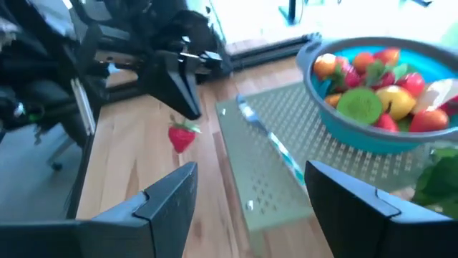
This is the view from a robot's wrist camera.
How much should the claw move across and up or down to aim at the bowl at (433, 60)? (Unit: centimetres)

26.2 right / 3.3 up

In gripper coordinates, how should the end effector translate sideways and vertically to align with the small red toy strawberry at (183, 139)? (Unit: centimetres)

7.0 left / 5.1 down

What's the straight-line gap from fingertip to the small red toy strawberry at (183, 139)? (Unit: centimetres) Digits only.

17.7

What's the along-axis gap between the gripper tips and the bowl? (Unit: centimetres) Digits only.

23.2

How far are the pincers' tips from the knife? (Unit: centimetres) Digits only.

28.0

